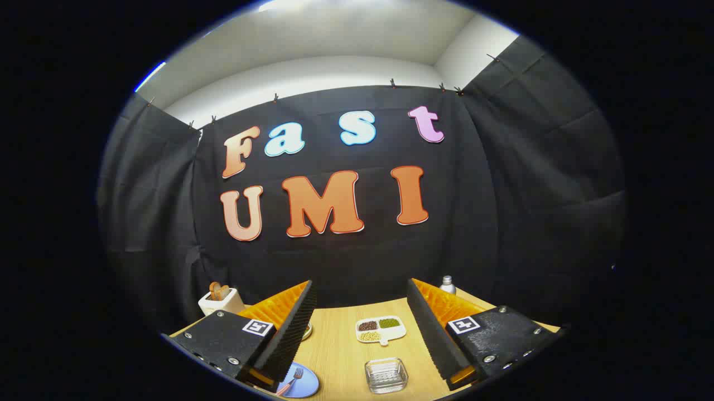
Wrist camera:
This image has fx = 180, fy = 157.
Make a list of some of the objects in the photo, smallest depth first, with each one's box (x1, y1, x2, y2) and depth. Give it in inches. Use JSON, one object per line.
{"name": "white divided dish", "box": [355, 316, 406, 346], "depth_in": 16.0}
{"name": "orange letter", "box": [220, 185, 263, 241], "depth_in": 30.6}
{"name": "orange letter", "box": [282, 170, 364, 237], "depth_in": 30.6}
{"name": "blue letter", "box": [264, 122, 305, 157], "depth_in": 30.9}
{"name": "orange letter", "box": [222, 126, 260, 179], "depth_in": 31.0}
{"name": "orange letter", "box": [390, 166, 428, 225], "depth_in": 31.1}
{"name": "blue letter", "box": [339, 111, 376, 145], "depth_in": 31.4}
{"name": "pink letter", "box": [408, 106, 444, 143], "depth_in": 32.0}

